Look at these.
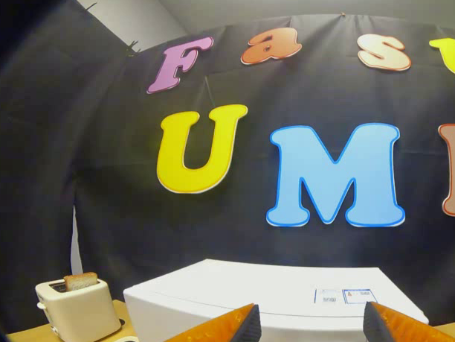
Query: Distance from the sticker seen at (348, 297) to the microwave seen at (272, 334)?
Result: 13.1 centimetres
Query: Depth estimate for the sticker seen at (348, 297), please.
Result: 25.6 centimetres
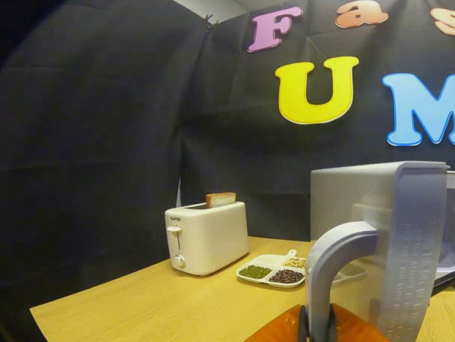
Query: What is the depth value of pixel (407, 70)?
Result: 59.6 centimetres
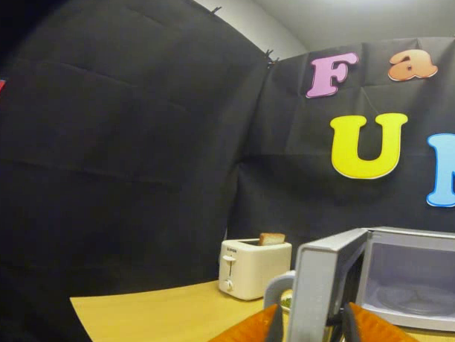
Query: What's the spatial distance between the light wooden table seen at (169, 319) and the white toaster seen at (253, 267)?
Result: 26.2 centimetres
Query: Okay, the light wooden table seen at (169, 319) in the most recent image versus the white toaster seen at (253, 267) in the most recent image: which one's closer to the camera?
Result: the light wooden table
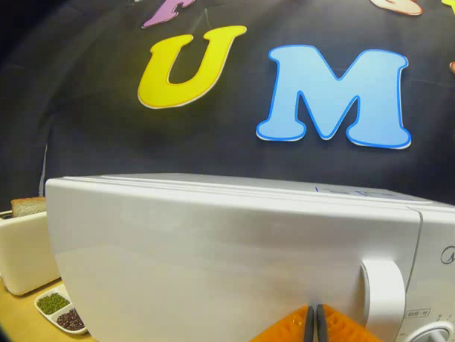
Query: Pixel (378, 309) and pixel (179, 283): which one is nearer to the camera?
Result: pixel (378, 309)
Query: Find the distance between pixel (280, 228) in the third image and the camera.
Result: 97.8 centimetres
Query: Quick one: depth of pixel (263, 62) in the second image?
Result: 95.5 centimetres
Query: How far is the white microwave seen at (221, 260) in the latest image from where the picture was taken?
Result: 13.2 centimetres
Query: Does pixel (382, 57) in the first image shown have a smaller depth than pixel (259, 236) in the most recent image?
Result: no
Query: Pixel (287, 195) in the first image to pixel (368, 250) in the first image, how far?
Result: 25.7 centimetres
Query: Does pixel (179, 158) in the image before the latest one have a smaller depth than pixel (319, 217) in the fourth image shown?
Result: no
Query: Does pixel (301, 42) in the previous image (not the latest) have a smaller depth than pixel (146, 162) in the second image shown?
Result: no
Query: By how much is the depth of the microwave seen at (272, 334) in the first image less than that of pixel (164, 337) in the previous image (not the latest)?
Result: 14.8 centimetres
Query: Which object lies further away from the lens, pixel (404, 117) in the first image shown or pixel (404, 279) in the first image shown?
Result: pixel (404, 117) in the first image shown
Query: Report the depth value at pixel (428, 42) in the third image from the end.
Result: 54.4 centimetres
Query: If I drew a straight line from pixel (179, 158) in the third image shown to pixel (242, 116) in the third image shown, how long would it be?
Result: 42.1 centimetres
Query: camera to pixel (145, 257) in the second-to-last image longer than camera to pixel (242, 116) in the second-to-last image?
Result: no
